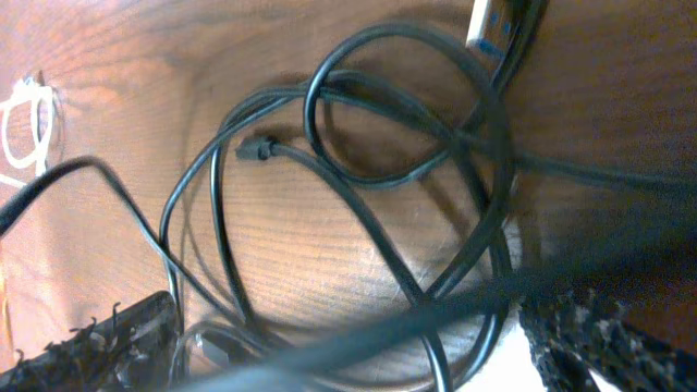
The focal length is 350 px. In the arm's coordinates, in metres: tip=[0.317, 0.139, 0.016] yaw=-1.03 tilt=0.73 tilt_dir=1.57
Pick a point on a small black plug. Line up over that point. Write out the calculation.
Small black plug: at (258, 147)
Where the gripper would land: (401, 292)
Error right in the picture ≈ -0.068 m
Error up in the picture ≈ 0.050 m
Picture right, in the arm's axes = (cos(yaw), sin(yaw)) = (cos(-1.03), sin(-1.03)) = (0.515, -0.857)
Picture up, in the arm's axes = (-sin(yaw), cos(yaw)) = (0.857, 0.515)
Move = error right * picture right + error up * picture up = -0.068 * (0.515, -0.857) + 0.050 * (0.857, 0.515) = (0.008, 0.084) m
Goal = tip + move = (0.317, 0.139) + (0.008, 0.084) = (0.325, 0.223) m
Distance to move = sqrt(0.008^2 + 0.084^2) = 0.084 m
Lined up before the move (within 0.02 m)? 0.084 >= 0.02, so no
